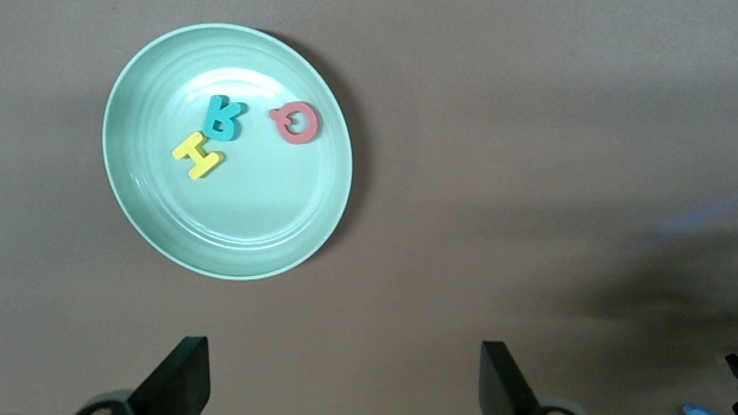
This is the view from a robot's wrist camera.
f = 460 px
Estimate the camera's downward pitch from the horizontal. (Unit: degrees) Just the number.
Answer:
71
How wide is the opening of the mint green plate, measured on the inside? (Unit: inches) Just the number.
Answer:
7
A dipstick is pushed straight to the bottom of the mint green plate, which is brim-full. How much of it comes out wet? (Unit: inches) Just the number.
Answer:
1
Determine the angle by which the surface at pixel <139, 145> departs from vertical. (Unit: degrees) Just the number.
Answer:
63
